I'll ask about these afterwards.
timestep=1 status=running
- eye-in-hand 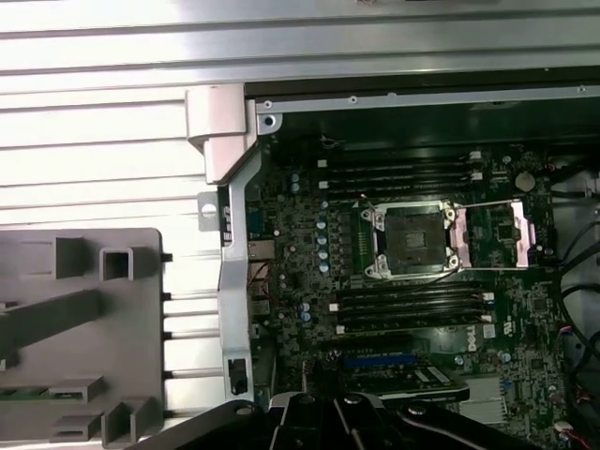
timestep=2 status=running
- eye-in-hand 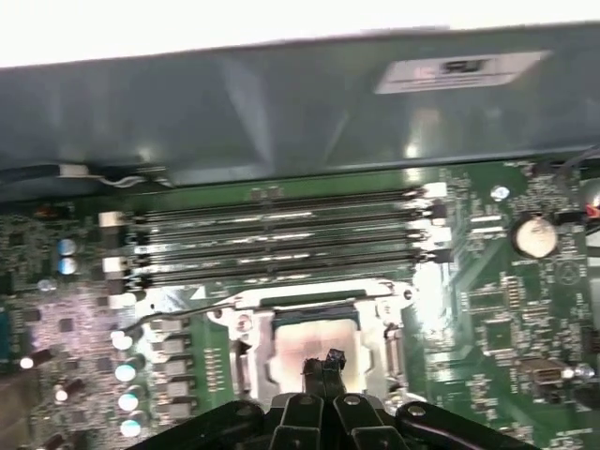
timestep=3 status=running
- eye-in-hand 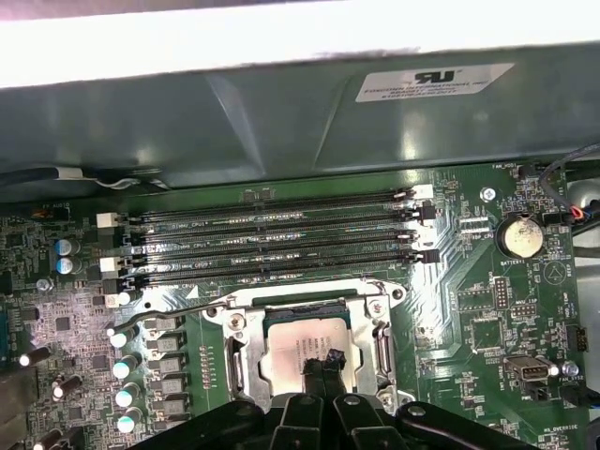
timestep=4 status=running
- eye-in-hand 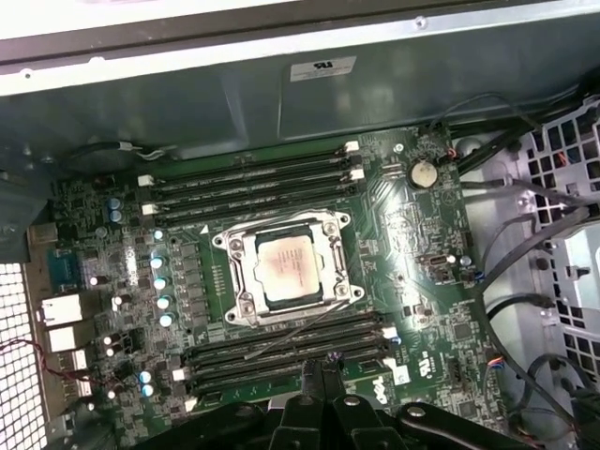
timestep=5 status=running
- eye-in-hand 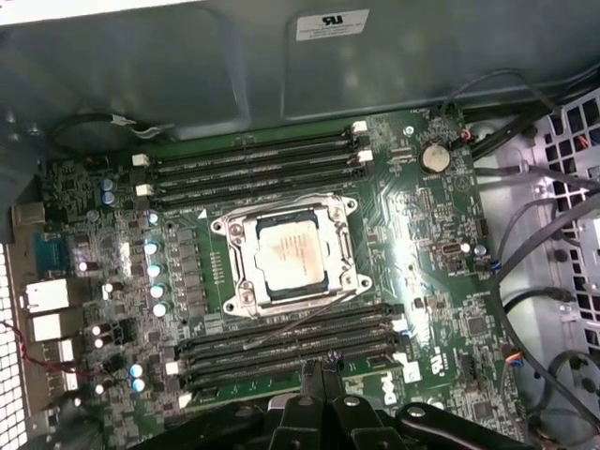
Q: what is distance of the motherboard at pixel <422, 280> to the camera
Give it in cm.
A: 26.5 cm
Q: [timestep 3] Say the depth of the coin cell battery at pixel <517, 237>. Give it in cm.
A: 18.8 cm
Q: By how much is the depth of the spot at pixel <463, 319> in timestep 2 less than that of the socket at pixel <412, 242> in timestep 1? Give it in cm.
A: 17.4 cm
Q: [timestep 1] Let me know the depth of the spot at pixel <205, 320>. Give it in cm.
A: 37.8 cm
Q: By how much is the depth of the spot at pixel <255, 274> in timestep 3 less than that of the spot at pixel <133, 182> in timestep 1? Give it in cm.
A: 19.1 cm
